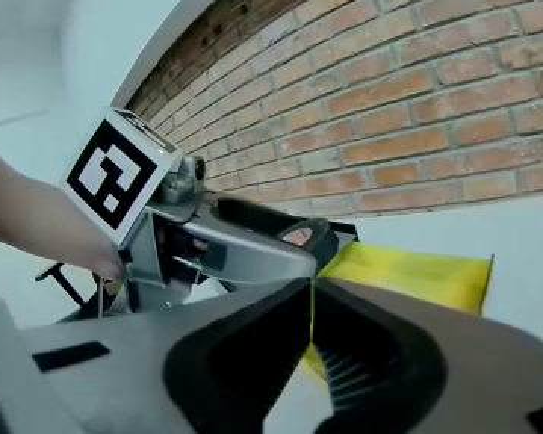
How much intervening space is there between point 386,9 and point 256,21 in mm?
336

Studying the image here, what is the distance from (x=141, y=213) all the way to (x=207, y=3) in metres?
0.658

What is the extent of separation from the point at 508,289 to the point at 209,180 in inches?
34.59

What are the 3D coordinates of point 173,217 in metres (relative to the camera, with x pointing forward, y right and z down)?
(0.142, -0.061, 0.001)

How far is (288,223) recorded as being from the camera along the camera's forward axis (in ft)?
0.773

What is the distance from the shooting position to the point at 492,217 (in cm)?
29.6

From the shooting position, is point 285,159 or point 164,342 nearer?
point 164,342

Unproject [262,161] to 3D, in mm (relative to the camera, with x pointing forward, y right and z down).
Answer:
(648, -29, -159)

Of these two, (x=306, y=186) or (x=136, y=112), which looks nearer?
(x=306, y=186)

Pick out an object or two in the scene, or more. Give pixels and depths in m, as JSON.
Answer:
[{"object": "yellow box", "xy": [424, 272], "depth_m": 0.265}]

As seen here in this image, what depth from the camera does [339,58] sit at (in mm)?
381

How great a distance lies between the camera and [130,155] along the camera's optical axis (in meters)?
0.129

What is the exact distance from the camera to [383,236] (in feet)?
1.390

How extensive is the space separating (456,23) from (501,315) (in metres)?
0.452

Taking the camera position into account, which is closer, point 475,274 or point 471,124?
point 475,274

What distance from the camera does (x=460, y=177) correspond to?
0.343 m

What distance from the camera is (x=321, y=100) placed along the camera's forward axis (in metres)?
0.454

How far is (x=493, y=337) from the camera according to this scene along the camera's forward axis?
0.161ft
